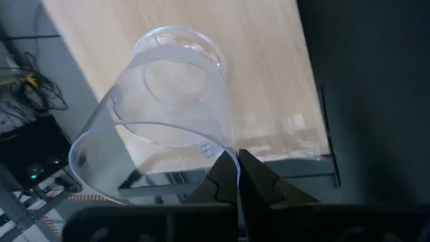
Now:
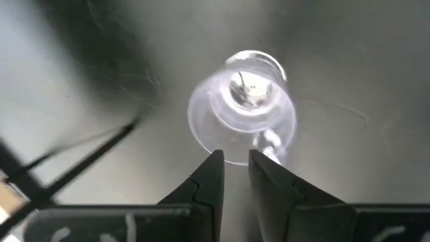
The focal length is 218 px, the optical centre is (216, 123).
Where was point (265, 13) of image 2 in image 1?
out of view
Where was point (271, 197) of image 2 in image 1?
on the gripper
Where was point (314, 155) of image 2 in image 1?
out of view
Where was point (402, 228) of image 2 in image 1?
on the gripper
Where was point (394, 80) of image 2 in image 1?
out of view
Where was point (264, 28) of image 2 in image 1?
out of view
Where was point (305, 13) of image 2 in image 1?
out of view
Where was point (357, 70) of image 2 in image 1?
out of view
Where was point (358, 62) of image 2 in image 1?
out of view
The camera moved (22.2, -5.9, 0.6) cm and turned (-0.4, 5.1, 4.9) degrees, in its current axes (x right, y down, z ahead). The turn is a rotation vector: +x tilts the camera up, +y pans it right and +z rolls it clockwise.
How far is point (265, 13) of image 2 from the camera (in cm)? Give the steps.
Match in image 1: out of view, so can't triangulate
Estimated depth ≈ 18.9 cm
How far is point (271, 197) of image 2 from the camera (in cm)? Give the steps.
Match in image 1: it moves with the camera, so can't triangulate
Estimated depth ≈ 7.3 cm
